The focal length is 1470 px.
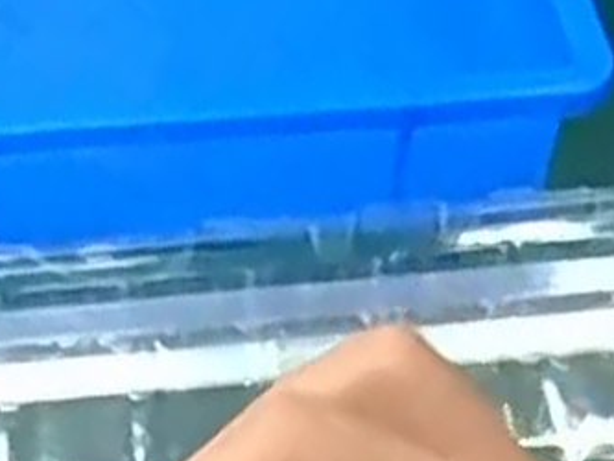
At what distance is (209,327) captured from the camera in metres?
0.501

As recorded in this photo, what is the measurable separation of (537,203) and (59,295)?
0.545ft

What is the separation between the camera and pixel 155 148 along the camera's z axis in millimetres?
499

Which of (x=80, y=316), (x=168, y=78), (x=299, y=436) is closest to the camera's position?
(x=299, y=436)

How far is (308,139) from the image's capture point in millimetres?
503

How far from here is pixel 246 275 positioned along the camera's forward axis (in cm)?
50.3

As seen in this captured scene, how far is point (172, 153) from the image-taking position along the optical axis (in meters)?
0.501

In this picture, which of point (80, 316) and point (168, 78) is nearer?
point (80, 316)

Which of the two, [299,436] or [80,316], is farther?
[80,316]

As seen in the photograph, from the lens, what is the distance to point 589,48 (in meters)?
0.499

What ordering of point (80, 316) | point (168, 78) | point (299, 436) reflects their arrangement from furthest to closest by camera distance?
point (168, 78) > point (80, 316) > point (299, 436)

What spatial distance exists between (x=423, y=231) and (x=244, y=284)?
0.213 feet

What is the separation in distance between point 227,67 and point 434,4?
0.093m

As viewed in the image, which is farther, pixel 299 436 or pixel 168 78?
pixel 168 78

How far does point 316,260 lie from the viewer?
1.684 feet

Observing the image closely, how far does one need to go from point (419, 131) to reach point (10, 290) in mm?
149

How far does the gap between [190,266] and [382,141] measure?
0.078 m

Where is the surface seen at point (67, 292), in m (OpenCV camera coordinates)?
(-0.082, 0.021, 0.502)

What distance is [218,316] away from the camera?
50.1 centimetres

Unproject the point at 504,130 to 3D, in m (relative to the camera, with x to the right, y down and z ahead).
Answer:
(0.066, -0.034, 0.500)

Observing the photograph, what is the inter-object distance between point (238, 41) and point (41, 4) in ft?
0.290

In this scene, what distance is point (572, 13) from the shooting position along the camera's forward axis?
0.517 meters

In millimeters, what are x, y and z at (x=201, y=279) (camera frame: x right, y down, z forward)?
(-36, 17, 502)
